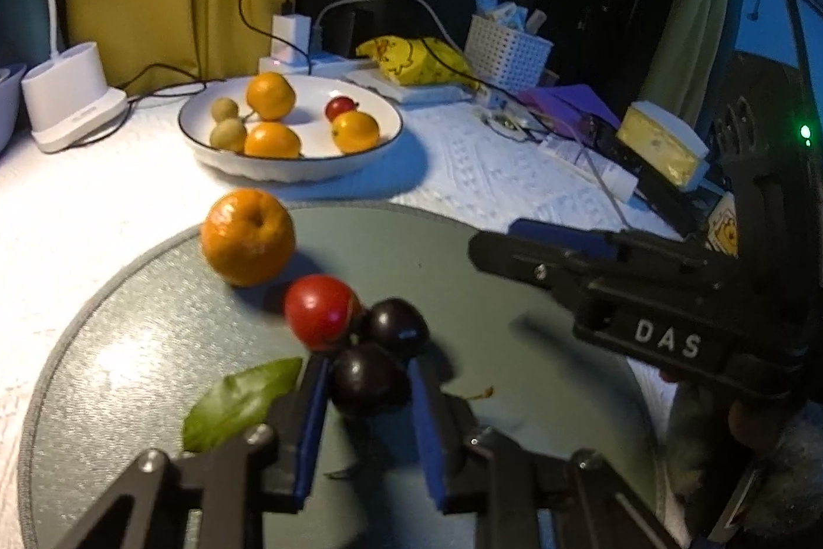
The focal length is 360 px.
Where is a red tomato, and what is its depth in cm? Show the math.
Location: (320, 312)
Edge pixels: (293, 282), (347, 336)
Span in pixels = sqrt((347 - 293)**2 + (336 - 282)**2) = 76 px
Physical span ~ 3.0 cm
Distance = focal length * physical span / span in pixels = 360 * 3.0 / 76 = 14.2 cm
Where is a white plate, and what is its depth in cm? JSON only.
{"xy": [316, 165], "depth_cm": 20.8}
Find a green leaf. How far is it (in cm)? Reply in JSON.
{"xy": [237, 407], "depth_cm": 12.2}
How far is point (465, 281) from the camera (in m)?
0.194
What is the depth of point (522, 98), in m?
0.401
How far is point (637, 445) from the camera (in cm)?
13.7
